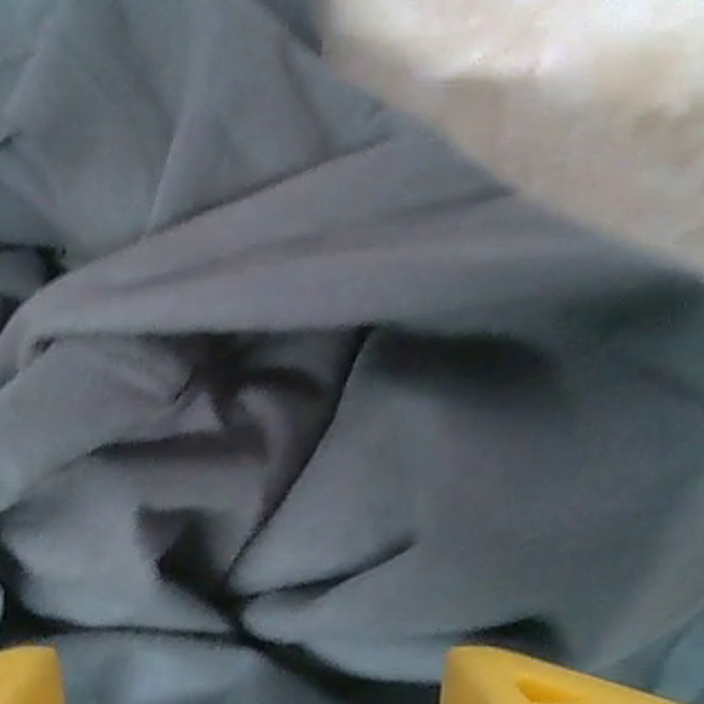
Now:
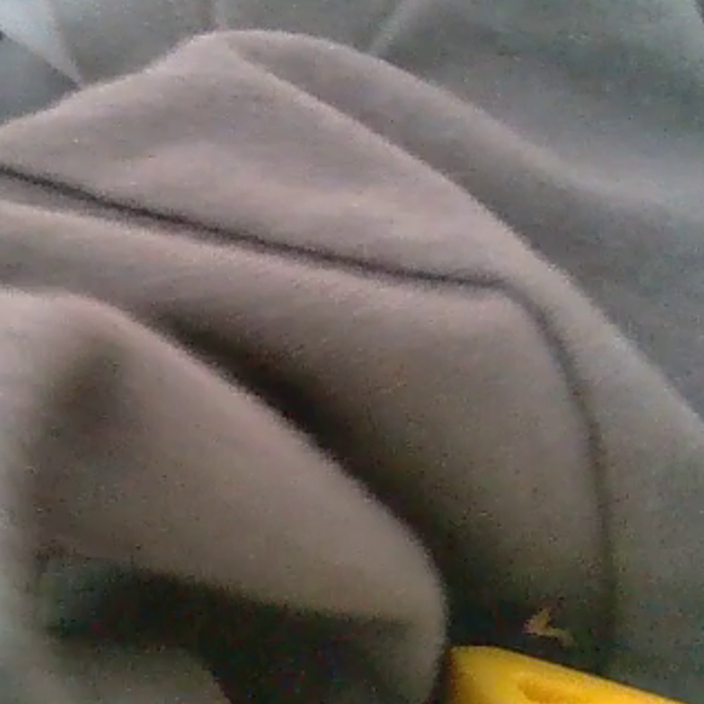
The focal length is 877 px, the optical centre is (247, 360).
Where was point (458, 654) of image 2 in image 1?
on the gripper
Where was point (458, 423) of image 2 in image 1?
[323, 467]
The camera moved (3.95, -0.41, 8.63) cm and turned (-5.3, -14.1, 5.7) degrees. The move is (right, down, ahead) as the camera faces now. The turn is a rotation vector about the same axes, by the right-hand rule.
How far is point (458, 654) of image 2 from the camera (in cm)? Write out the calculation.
Match in image 1: it moves with the camera, so can't triangulate
Estimated depth ≈ 8.6 cm
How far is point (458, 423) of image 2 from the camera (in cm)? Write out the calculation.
Match in image 1: (323, 467)
Lens distortion: small
Without the rotation = (323, 467) rotated by (5.3, 14.1, -5.7) degrees = (555, 369)
Parallax in x = 555 − 458 = 97 px
Pixels from centre = 555 − 247 = 308 px
Depth = (focal length × move right − pixels from centre × move ahead) ÷ parallax = (877 × 3.95 − 308 × 8.63) ÷ 97 = (3464.15 − 2658.04) ÷ 97 = 806.11 ÷ 97 = 8.3 cm
